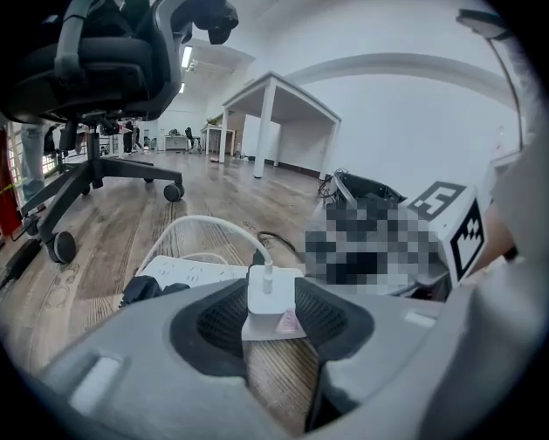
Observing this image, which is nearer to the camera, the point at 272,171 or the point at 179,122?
the point at 272,171

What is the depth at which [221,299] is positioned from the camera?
0.060 metres

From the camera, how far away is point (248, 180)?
84.0 centimetres

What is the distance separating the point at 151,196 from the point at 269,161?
2.120 m

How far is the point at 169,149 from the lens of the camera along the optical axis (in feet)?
13.349

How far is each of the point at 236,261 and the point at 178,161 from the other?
1.866m

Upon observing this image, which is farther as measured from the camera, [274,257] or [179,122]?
[179,122]

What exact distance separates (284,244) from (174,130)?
21.582ft

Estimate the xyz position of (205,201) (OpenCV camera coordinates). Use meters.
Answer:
(-0.245, -0.066, 0.432)

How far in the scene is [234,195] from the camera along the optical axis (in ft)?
1.771

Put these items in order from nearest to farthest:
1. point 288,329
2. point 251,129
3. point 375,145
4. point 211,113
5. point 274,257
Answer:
point 288,329
point 274,257
point 375,145
point 251,129
point 211,113

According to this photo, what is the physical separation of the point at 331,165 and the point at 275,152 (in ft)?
3.450

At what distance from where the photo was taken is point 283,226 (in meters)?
0.368

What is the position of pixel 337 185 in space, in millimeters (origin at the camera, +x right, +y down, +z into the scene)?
(231, -126, 449)

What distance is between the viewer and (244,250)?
0.835ft

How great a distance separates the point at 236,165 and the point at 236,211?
130.3cm

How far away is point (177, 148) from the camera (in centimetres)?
421.8

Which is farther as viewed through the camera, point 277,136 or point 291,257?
point 277,136

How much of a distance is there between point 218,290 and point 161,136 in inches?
263.74

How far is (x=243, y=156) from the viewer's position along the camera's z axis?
2514 mm

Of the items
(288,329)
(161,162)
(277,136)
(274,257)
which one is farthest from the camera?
(277,136)

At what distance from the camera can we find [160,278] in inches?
5.11

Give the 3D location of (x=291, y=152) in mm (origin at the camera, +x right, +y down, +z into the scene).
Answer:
(252, -1022, 1843)
